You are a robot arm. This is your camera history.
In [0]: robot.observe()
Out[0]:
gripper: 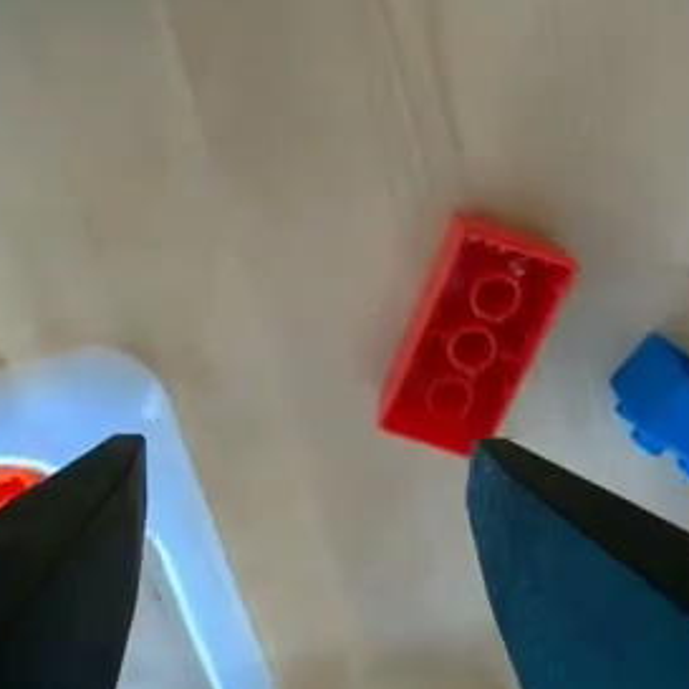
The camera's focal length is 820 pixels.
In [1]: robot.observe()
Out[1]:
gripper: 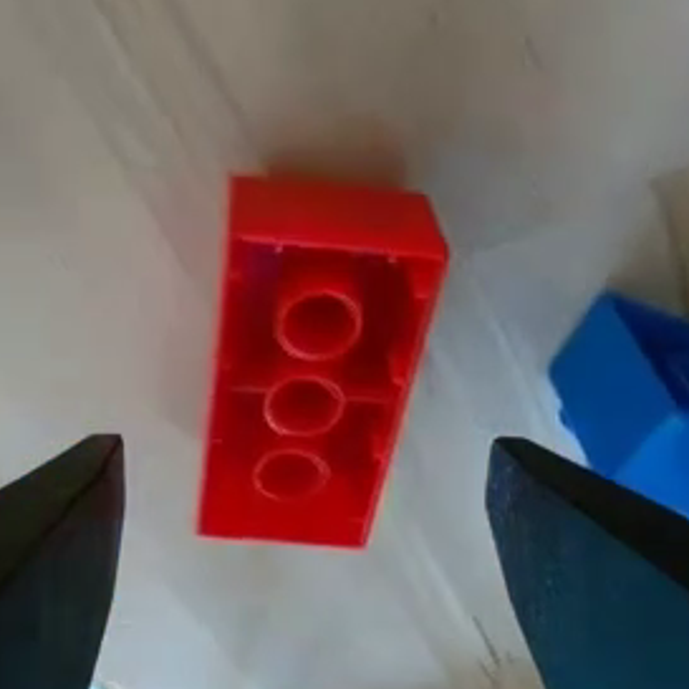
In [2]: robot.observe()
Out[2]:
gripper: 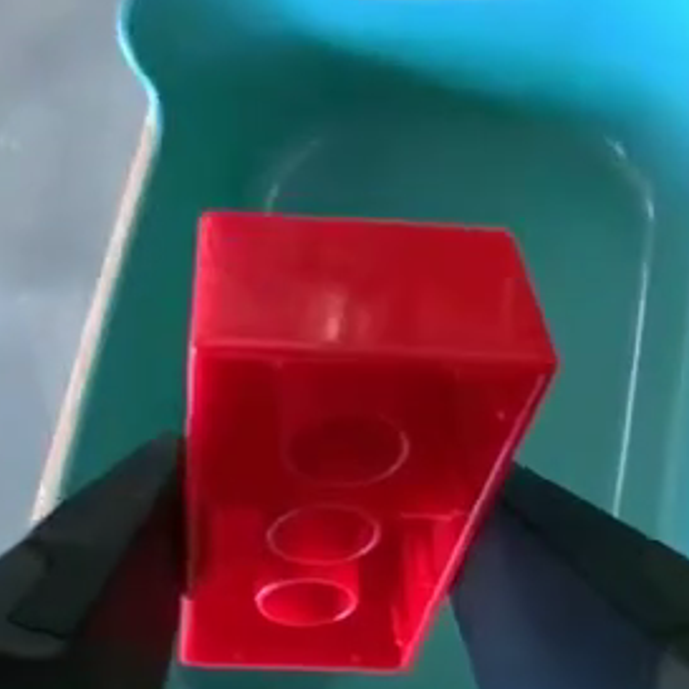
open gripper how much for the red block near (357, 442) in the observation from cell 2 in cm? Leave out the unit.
3.1
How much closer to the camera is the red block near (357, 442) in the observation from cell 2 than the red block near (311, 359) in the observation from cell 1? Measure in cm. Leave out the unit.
5.0
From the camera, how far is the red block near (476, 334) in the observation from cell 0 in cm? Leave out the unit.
22.3
